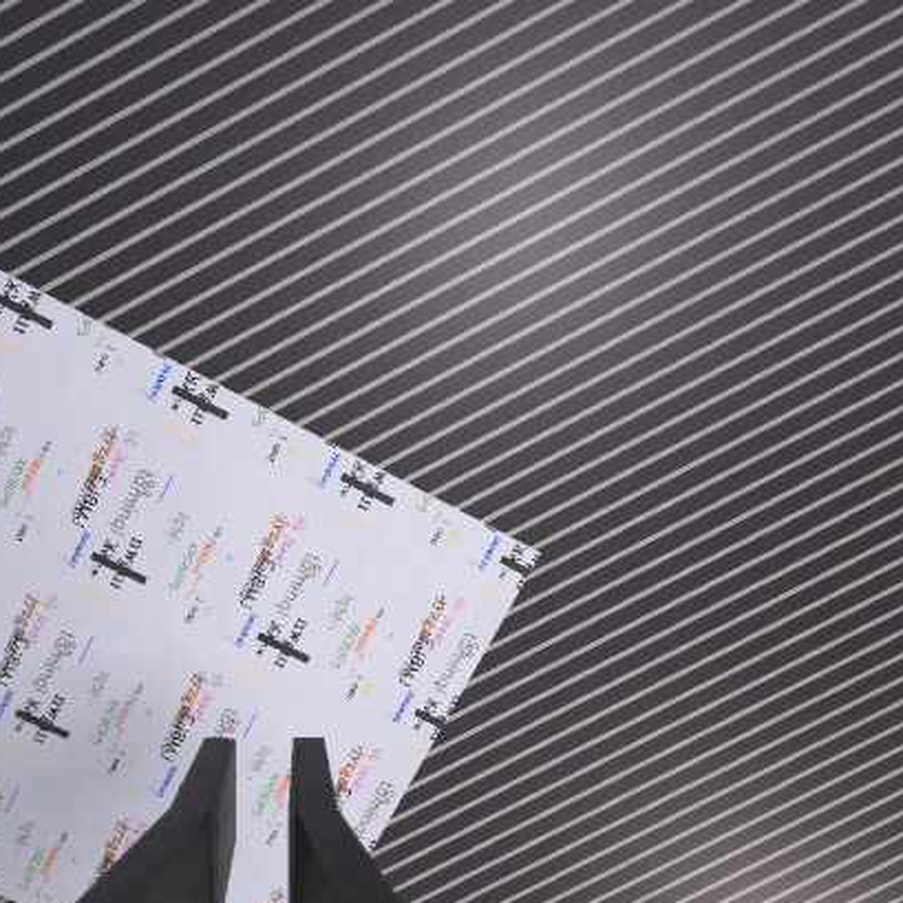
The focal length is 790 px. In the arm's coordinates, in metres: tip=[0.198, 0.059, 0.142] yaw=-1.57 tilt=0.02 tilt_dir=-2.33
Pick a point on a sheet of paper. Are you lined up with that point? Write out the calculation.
Sheet of paper: pixel (18, 570)
Going straight down, the gripper lands at: (280, 620)
Gap right in the picture ≈ -0.092 m
Gap up in the picture ≈ 0.018 m
Picture right, in the arm's axes = (cos(yaw), sin(yaw)) = (cos(-1.57), sin(-1.57)) = (0.001, -1.000)
Picture up, in the arm's axes = (-sin(yaw), cos(yaw)) = (1.000, 0.001)
Move = gap right × picture right + gap up × picture up = -0.092 × (0.001, -1.000) + 0.018 × (1.000, 0.001) = (0.018, 0.092) m
Goal = tip + move = (0.198, 0.059) + (0.018, 0.092) = (0.216, 0.151) m
Distance to move = √(0.018² + 0.092²) = 0.094 m
Lined up (within 0.02 m)? 0.094 ≥ 0.02, so no
